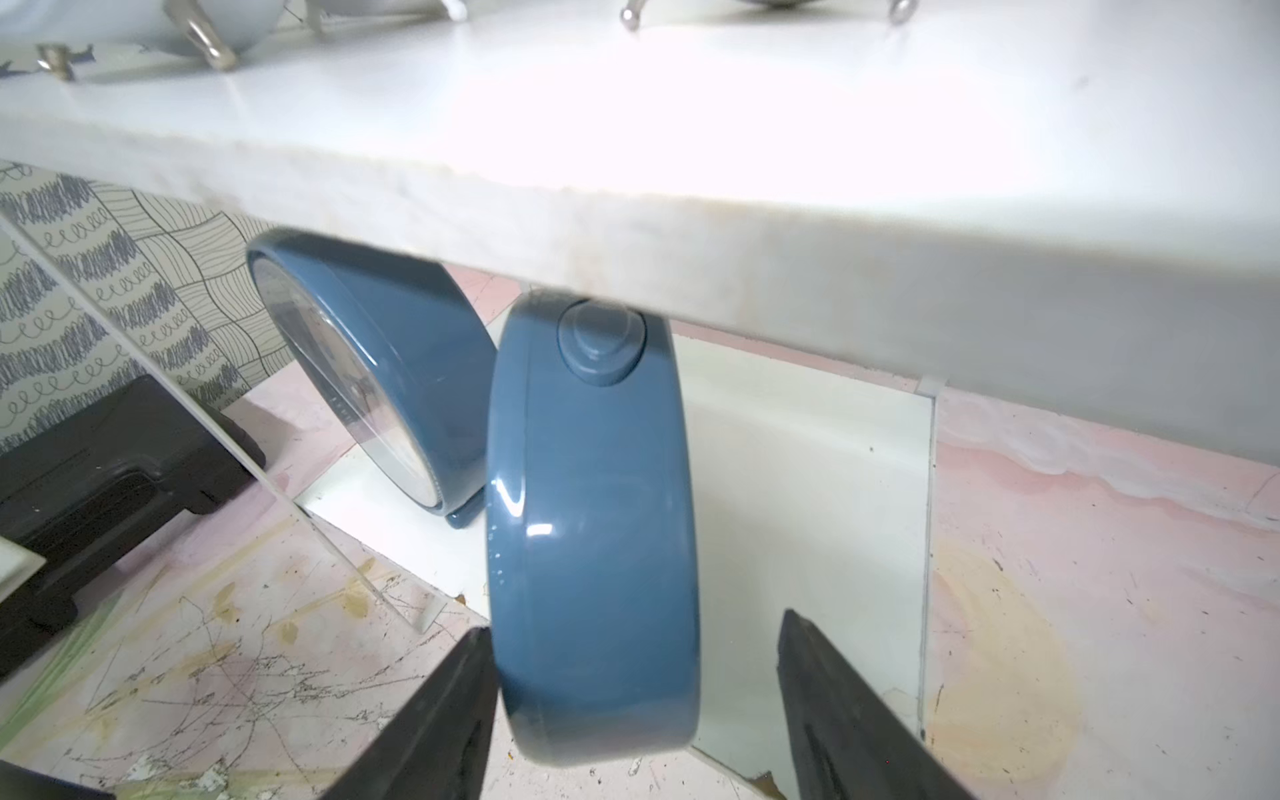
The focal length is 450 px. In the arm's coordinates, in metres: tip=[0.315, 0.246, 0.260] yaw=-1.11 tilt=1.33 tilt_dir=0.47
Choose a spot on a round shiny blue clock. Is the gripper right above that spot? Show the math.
Round shiny blue clock: at (597, 526)
Going straight down, the gripper lands at: (636, 647)
Error right in the image ≈ -0.004 m
Error up in the image ≈ 0.004 m
Image right, in the arm's axes = (cos(yaw), sin(yaw)) = (cos(-1.11), sin(-1.11)) = (0.445, -0.896)
Image up, in the arm's axes = (-sin(yaw), cos(yaw)) = (0.896, 0.445)
Move = error right × image right + error up × image up = -0.004 × (0.445, -0.896) + 0.004 × (0.896, 0.445) = (0.002, 0.005) m
Goal = tip + move = (0.315, 0.246) + (0.002, 0.005) = (0.317, 0.251) m
Distance to move = √(0.002² + 0.005²) = 0.005 m
Lined up (within 0.02 m)? 0.005 < 0.02, so yes
